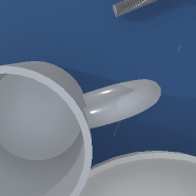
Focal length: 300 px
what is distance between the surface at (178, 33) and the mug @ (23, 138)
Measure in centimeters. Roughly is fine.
12

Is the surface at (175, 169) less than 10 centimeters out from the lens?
no

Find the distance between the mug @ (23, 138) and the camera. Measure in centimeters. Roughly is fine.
20

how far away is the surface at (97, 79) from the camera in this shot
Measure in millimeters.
202

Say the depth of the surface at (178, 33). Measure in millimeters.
201

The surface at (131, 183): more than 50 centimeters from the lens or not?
no

